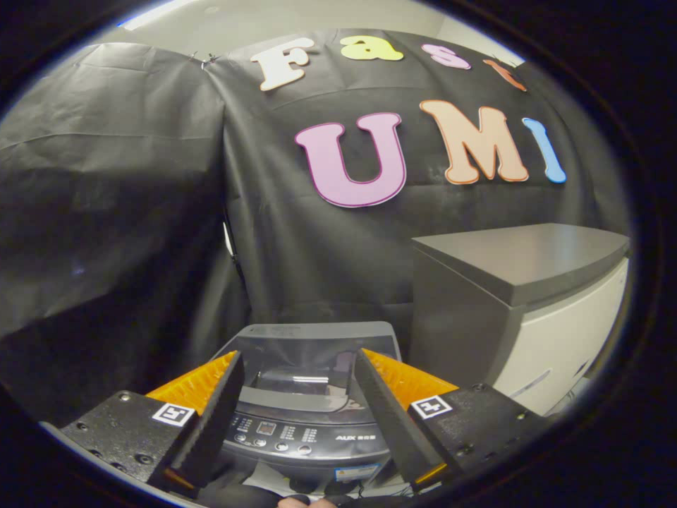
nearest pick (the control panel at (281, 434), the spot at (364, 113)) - The control panel at (281, 434)
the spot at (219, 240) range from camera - 0.565 m
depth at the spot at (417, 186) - 0.514 m
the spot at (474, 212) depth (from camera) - 0.497 m
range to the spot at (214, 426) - 0.063 m
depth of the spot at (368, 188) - 0.534 m
